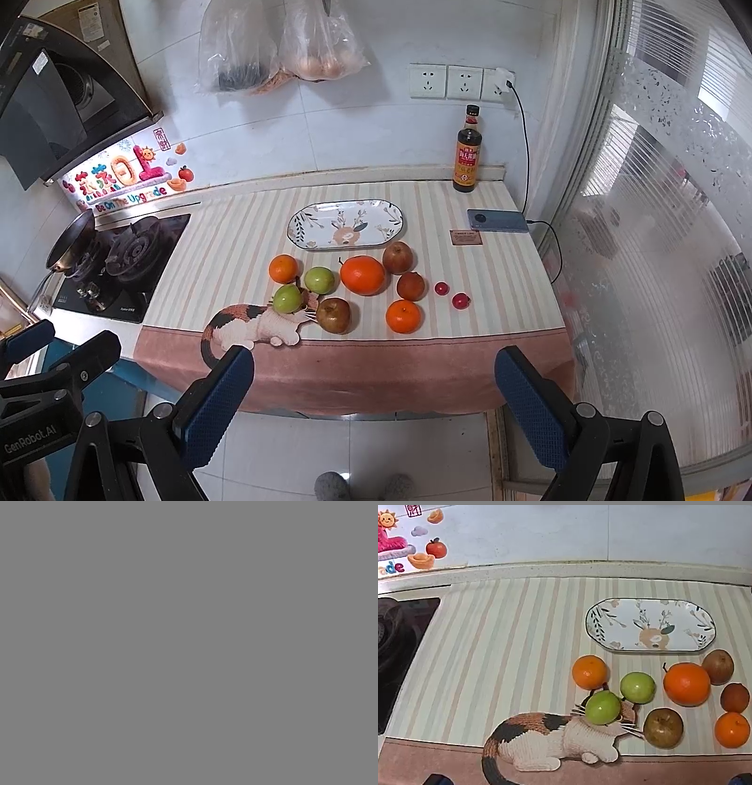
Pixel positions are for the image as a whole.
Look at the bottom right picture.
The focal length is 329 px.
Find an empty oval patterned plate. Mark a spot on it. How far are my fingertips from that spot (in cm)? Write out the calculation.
Where the fingertips would meet: at (589, 765), depth ≈ 13.1 cm
Empty oval patterned plate: at (649, 625), depth ≈ 68.3 cm
Forward = object depth - fingertip depth = 68.3 - 13.1 = 55.2 cm
Right of the fingertips ≈ 12.8 cm
Down from the fingertips ≈ -15.0 cm
Total distance = √(forward² + right² + down²) = √(55.2² + 12.8² + (-15.0)²) = 58.6 cm
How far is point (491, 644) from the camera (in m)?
0.67
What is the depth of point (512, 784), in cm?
49.2
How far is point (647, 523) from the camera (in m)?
0.68
